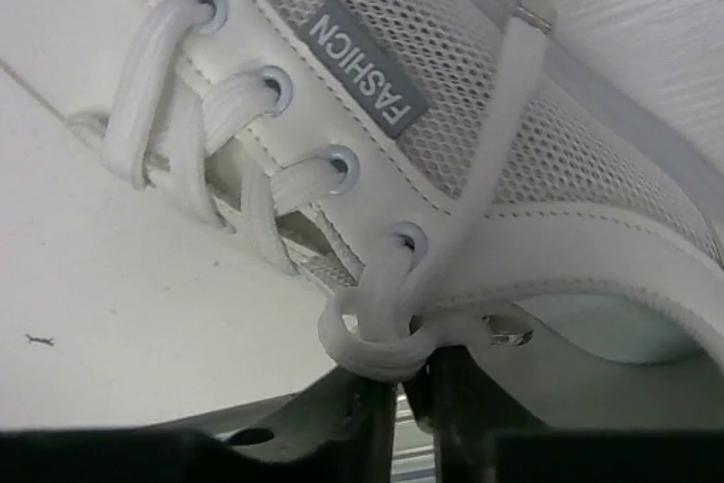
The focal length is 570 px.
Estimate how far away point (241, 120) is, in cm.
10.8
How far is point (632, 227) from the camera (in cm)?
11.7
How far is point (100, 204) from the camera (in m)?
0.204
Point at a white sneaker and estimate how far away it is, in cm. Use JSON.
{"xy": [319, 76], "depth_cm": 10.6}
